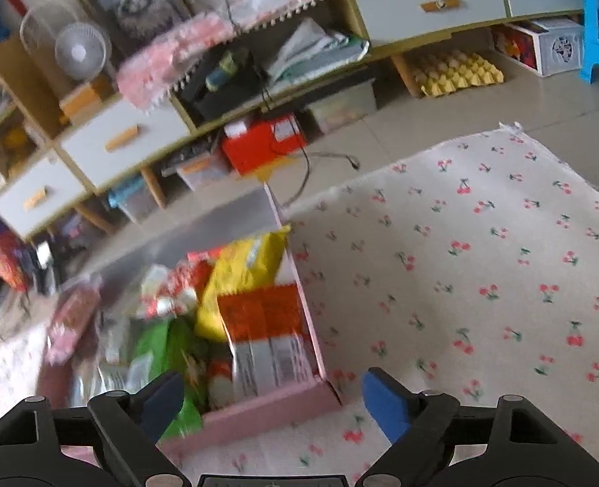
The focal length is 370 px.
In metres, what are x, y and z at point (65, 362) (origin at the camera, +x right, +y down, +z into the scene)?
(-0.219, 0.107, 0.285)

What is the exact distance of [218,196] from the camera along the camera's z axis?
41.82 inches

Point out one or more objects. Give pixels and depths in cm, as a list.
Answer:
- cloth (496, 266): 23.1 cm
- yellow pack (246, 274): 23.7 cm
- orange pack (265, 328): 20.9 cm

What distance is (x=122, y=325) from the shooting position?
0.283m

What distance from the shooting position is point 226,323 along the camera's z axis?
0.210 meters

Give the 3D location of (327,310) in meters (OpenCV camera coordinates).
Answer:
(0.020, 0.047, 0.260)

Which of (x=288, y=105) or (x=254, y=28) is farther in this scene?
(x=288, y=105)

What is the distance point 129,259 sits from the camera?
1.089ft

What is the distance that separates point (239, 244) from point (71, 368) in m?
0.203

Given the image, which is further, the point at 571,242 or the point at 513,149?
the point at 513,149

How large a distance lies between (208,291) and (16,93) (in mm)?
1009

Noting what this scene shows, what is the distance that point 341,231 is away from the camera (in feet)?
1.012

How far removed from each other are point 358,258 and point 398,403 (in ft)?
0.621

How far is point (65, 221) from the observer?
1119mm

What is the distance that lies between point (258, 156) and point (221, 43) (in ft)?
1.123

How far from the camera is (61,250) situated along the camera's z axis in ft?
3.678

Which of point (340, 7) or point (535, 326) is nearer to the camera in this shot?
point (535, 326)

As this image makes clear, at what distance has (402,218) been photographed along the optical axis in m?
0.294
